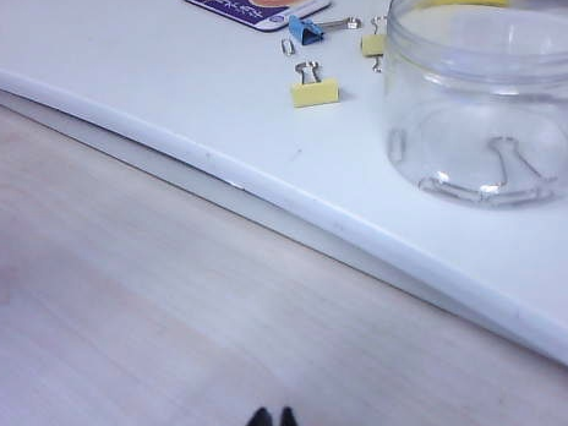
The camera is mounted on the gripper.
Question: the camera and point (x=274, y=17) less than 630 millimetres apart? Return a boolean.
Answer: true

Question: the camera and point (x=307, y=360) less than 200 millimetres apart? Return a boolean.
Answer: false

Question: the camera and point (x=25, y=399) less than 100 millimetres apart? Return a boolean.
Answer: false

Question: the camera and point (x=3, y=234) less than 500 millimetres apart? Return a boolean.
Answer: true

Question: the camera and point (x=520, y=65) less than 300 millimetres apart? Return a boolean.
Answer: true

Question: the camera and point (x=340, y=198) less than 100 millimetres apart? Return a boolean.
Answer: false

